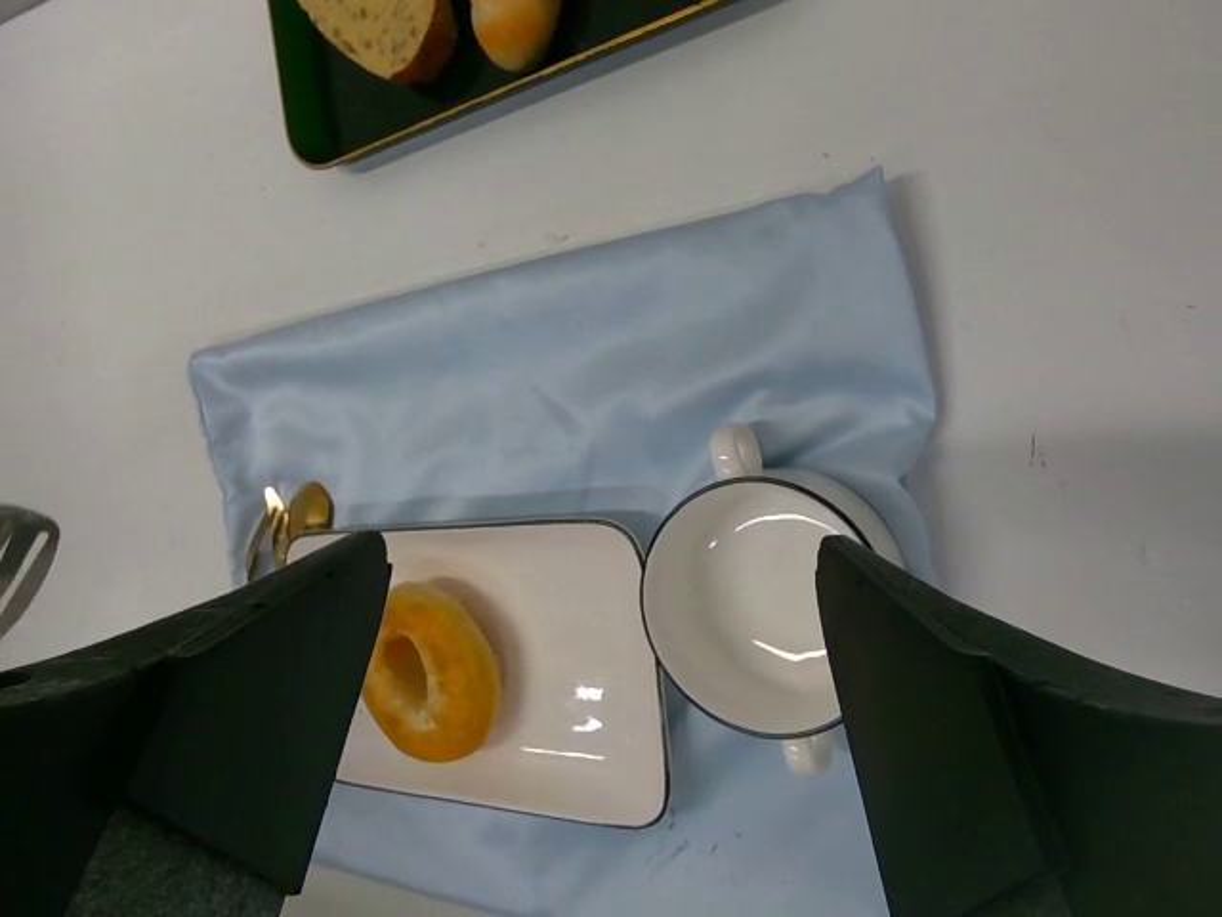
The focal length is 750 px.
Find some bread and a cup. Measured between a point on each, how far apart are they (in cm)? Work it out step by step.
Bread: pixel (516, 29), depth: about 36.1 cm
Cup: pixel (728, 591), depth: about 34.9 cm
Offset in the image plane: about 28.8 cm
Depth offset = 36.1 - 34.9 = 1.2 cm
Total distance = sqrt(offset in the image plane^2 + depth offset^2) = sqrt(28.8^2 + 1.2^2) = 28.8 cm
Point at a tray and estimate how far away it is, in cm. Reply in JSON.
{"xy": [346, 113], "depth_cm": 44.8}
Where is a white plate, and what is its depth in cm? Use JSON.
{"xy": [575, 749], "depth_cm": 38.4}
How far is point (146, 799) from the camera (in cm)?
7.8
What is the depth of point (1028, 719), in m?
0.069
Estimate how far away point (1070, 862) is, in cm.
6.5
